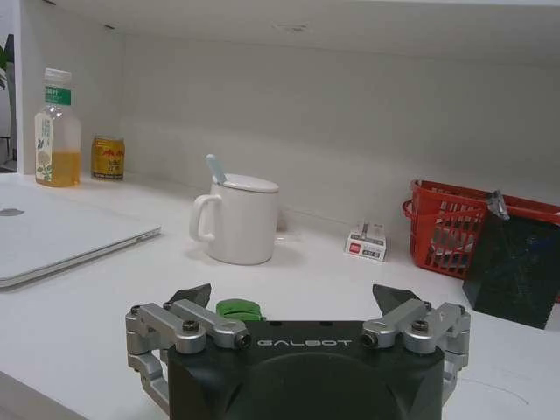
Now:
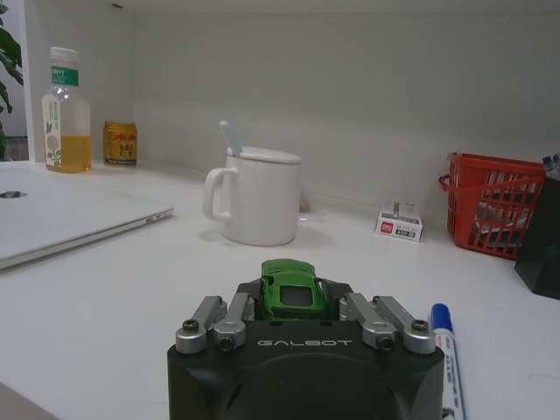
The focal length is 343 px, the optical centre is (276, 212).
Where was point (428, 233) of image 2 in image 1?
[391, 253]
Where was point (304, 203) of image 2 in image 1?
[281, 222]
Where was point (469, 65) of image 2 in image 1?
[432, 102]
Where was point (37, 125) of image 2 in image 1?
[28, 140]
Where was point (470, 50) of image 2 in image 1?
[432, 89]
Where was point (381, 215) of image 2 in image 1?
[351, 236]
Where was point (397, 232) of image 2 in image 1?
[364, 252]
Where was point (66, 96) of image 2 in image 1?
[58, 115]
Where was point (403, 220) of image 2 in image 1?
[370, 241]
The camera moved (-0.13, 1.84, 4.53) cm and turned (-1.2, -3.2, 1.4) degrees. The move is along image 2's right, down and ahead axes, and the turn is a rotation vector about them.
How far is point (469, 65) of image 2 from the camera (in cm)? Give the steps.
Match in image 1: (432, 102)
Lens distortion: small
Corrected for the turn = (432, 102) rotated by (1.2, 3.2, -1.4) degrees = (454, 87)
Shift in y = 87 - 65 = 22 px
Pixels from centre = 87 - 212 = -125 px
Depth = (focal length * move down - pixels from centre * move ahead) / shift = (343 * 1.84 - (-125) * 4.53) / 22 = (631.12 - (-566.25)) / 22 = 1197.37 / 22 = 54.4 cm
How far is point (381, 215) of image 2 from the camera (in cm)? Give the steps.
Match in image 1: (351, 236)
Lens distortion: small
Corrected for the turn = (351, 236) rotated by (1.2, 3.2, -1.4) degrees = (372, 227)
Shift in y = 227 - 215 = 12 px
Pixels from centre = 227 - 212 = 15 px
Depth = (focal length * move down - pixels from centre * move ahead) / shift = (343 * 1.84 - 15 * 4.53) / 12 = (631.12 - 67.95) / 12 = 563.17 / 12 = 46.9 cm
